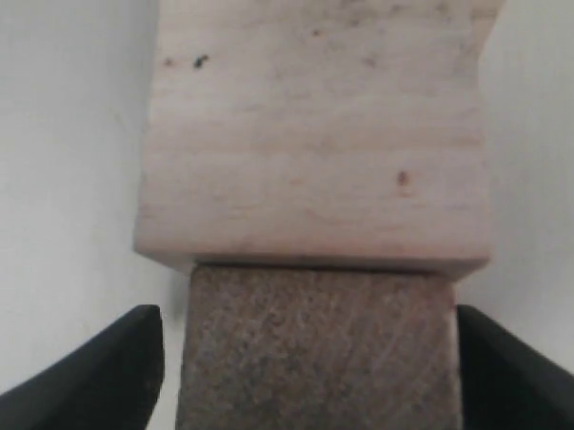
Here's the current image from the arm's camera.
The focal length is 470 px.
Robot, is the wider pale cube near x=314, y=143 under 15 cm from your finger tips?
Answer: yep
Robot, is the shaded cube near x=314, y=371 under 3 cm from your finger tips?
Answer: nope
